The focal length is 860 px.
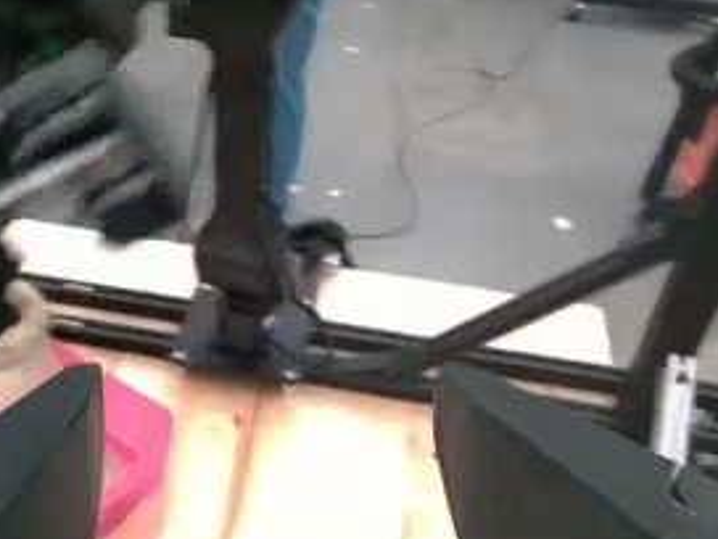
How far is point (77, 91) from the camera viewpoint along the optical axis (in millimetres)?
225

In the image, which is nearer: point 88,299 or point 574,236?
point 88,299

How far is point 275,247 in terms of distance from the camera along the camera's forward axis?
0.748 m

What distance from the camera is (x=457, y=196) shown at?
9.847ft

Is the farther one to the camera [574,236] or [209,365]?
[574,236]

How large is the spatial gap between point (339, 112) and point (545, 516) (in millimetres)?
3362

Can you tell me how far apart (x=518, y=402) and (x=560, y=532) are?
18 mm

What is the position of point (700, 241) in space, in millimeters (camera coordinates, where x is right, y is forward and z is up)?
(255, 713, 22)

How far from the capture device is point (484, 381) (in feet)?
0.335

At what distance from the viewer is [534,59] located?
12.991ft

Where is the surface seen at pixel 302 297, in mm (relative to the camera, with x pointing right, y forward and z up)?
(-63, 911, -29)

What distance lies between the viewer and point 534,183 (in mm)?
3114

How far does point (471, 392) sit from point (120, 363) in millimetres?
779

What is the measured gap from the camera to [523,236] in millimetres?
2857

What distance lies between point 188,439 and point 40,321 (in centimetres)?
17.5

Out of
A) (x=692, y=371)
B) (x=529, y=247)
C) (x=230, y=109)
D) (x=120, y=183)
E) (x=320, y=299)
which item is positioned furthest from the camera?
(x=529, y=247)

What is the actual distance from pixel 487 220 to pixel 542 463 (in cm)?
285.0

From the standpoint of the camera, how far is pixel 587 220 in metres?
2.966

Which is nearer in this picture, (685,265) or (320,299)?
(685,265)

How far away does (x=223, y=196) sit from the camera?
2.268ft

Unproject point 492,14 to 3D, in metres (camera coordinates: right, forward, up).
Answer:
(0.621, 4.326, 1.240)

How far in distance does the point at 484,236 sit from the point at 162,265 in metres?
1.981

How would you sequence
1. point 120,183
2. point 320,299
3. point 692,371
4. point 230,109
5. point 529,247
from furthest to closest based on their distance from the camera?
1. point 529,247
2. point 320,299
3. point 692,371
4. point 230,109
5. point 120,183
